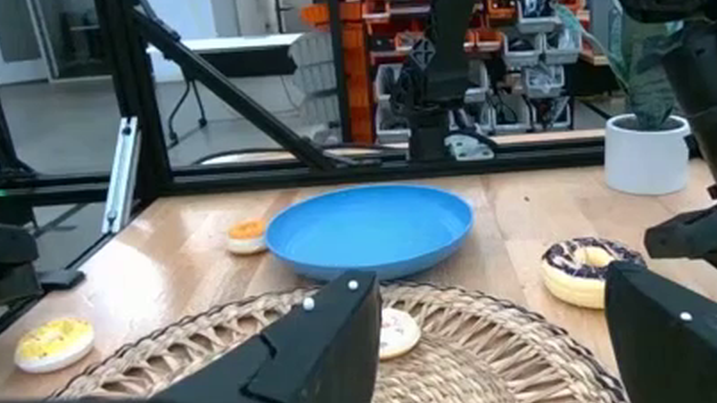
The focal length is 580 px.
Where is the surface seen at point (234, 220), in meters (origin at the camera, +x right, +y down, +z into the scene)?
(-0.136, 0.021, 0.684)

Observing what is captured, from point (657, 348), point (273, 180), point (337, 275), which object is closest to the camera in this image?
point (657, 348)

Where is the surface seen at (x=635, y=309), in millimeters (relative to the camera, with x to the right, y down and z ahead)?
(45, 17, 88)

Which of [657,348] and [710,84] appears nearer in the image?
[657,348]

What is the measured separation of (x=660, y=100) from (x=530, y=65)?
5.490 ft

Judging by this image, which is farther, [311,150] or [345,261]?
[311,150]

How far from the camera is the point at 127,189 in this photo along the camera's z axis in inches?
28.34

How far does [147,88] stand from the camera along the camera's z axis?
2.515 feet

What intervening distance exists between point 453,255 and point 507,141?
353 millimetres

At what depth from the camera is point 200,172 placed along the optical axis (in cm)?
82.7

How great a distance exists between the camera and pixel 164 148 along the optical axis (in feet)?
2.61

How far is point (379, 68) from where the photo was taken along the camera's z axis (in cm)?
246.9

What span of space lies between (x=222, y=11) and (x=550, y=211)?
4305 millimetres

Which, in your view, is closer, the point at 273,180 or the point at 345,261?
the point at 345,261

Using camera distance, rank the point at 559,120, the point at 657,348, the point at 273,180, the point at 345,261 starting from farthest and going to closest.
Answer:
the point at 559,120 → the point at 273,180 → the point at 345,261 → the point at 657,348

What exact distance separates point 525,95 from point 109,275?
1977mm

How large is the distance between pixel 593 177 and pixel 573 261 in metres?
0.29

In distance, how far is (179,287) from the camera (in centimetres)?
53.5

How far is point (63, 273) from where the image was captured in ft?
1.90

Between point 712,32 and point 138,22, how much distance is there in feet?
2.08

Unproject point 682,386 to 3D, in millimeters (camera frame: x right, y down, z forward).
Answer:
(45, 26, 75)

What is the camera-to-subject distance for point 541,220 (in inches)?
23.26

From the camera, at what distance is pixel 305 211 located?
615 millimetres
